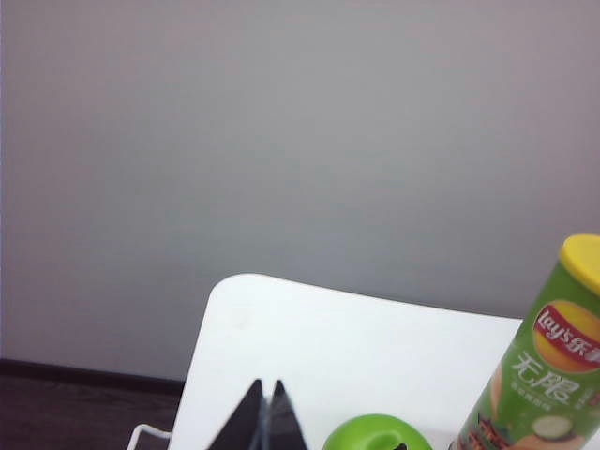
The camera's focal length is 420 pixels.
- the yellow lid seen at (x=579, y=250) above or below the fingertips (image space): above
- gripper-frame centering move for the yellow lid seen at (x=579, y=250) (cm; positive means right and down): (16.4, 5.2)
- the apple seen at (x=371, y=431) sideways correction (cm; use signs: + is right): 5.0
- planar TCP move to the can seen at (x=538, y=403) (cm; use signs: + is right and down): (14.8, 14.1)
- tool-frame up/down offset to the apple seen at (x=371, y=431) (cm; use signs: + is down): 17.3
